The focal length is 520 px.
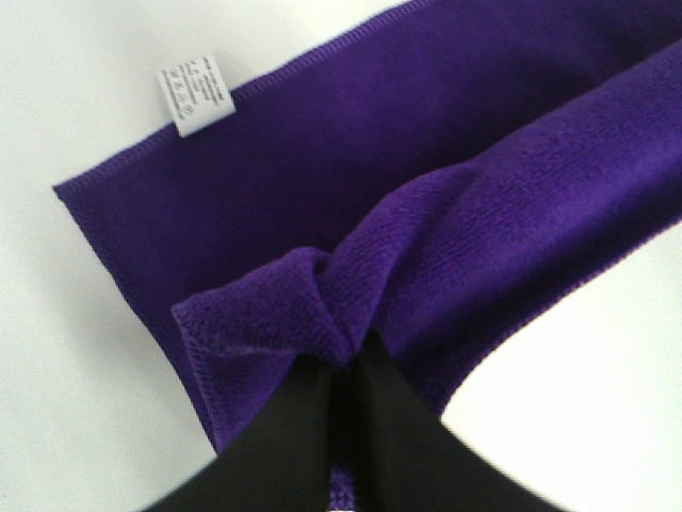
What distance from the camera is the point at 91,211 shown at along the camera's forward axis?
0.219 metres

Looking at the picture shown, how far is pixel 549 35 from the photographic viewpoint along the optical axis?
24.8 cm

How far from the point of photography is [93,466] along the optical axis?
0.211m

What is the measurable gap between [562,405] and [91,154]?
0.793ft

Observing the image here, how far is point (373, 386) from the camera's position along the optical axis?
91mm

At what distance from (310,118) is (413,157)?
0.160 feet

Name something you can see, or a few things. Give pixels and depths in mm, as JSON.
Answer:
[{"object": "white tag", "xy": [196, 97], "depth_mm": 225}]

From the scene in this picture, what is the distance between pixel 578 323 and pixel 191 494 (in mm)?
238

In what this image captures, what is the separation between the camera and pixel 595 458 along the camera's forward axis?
0.835 ft

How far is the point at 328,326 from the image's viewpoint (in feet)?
0.353

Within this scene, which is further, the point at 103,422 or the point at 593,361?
the point at 593,361

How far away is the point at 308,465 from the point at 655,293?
0.257m

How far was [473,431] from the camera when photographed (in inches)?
9.59

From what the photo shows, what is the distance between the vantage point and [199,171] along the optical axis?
0.224 meters

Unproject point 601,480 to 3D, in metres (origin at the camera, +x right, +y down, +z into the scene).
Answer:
(0.126, 0.119, 0.254)

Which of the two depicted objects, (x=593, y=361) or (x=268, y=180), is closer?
(x=268, y=180)

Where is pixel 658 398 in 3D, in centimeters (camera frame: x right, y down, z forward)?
(15.8, 8.2, 26.3)

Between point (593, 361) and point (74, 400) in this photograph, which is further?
point (593, 361)
